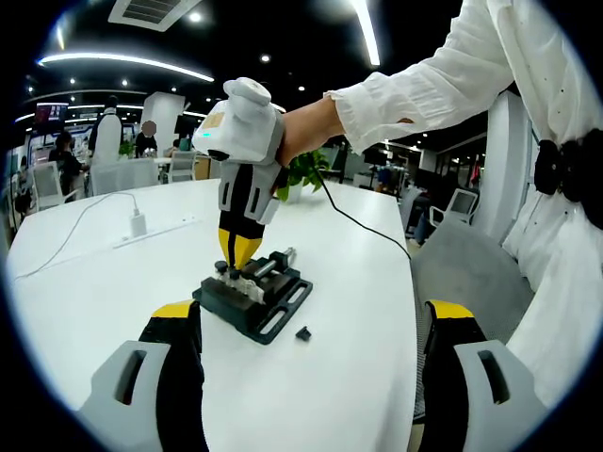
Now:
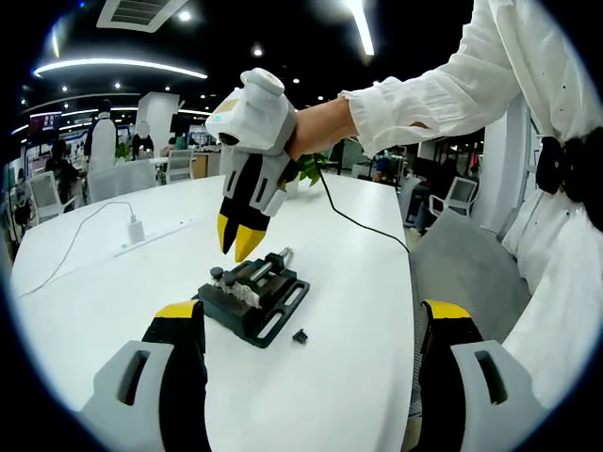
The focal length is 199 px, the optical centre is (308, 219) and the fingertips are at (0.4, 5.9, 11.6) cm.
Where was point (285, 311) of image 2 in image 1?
[289, 308]
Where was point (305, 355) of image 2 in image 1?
[307, 352]
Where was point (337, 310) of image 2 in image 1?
[340, 309]
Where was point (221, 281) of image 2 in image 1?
[225, 274]
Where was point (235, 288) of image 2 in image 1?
[239, 282]
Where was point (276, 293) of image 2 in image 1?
[279, 291]
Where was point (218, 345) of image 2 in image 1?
[219, 339]
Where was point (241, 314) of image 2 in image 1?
[244, 308]
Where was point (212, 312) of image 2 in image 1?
[214, 306]
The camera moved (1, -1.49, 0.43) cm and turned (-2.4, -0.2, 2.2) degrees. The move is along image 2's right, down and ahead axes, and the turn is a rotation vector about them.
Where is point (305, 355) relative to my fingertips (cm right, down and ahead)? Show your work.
Same point in image 1: (307, 352)
Lens distortion: too large to triangulate
Depth ~ 19.9 cm
Right of the camera ~ -0.4 cm
Down from the camera ~ 16.4 cm
From the fingertips = (right, down, depth) - fingertips = (-0.4, 16.4, 19.9) - (0.4, 5.9, 11.6) = (-0.8, 10.5, 8.3) cm
Between the fingers? no
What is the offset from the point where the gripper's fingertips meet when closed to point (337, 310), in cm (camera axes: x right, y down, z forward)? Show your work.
Same point in image 1: (340, 309)
Lens distortion: small
Without the rotation = (340, 309) rotated by (2.4, 0.2, -2.2) degrees = (343, 298)
Shift in y = 298 - 310 = -12 px
Pixels from centre = 298 - 219 = 79 px
Depth = (focal length * move down - pixels from centre * move ahead) / shift = (199 * (-1.49) - 79 * 0.43) / (-12) = (-296.51 - 33.97) / (-12) = -330.48 / (-12) = 27.5 cm
Right of the camera ~ 4.4 cm
Down from the camera ~ 13.7 cm
From the fingertips = (right, down, depth) - fingertips = (4.4, 13.7, 27.5) - (0.4, 5.9, 11.6) = (4.0, 7.8, 15.9) cm
Between the fingers? no
